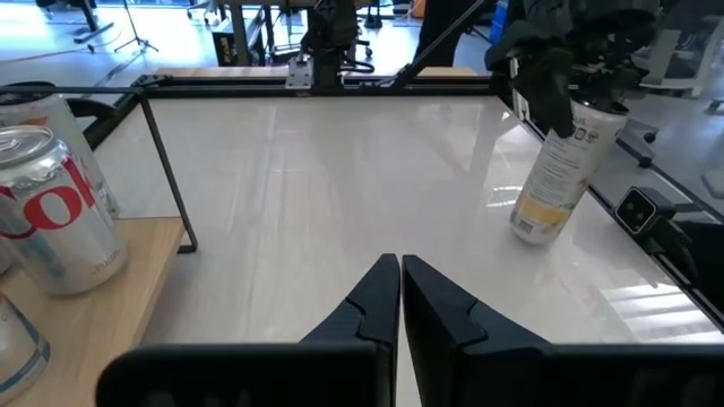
Range to the point at (54, 51) in meters? Roughly is fine.
Answer: 2.94
Work out how far the point at (181, 110) is from the camera's viewpoint. I need it in meters. Roughly is fine.
Answer: 0.67
Camera distance of the point at (446, 357) in meters? Roughly is fine.
Answer: 0.06
For this image, determine the depth of the point at (438, 55). I need it in meters. Roughly is fine.
Answer: 0.72
